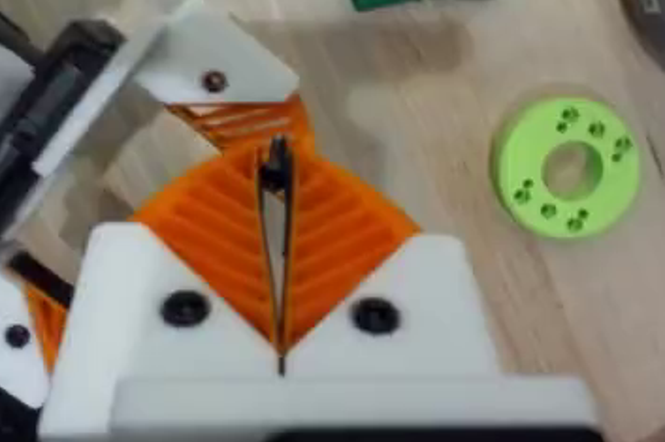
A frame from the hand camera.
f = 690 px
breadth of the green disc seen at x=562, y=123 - 89 mm
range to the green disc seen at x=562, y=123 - 421 mm
